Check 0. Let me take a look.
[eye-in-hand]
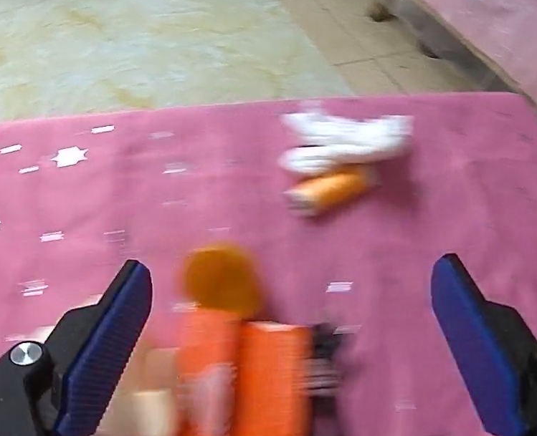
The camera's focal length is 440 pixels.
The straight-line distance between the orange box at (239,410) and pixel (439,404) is 110 millimeters.
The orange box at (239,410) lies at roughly 188 millimeters from the camera.
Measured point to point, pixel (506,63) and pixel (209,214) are 1365 millimeters apart.
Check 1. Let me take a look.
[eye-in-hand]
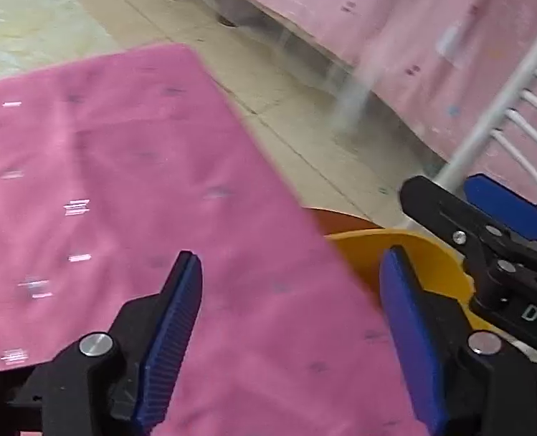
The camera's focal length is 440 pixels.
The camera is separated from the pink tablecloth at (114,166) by 268 millimeters.
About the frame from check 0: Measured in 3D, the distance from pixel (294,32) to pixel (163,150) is 1543 millimeters.
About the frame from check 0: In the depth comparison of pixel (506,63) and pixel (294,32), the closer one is pixel (506,63).
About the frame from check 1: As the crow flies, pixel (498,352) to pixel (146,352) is 68 millimeters.
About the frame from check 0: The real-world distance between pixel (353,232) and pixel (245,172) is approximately 80 millimeters.
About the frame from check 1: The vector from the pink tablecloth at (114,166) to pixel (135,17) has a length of 1585 millimeters.
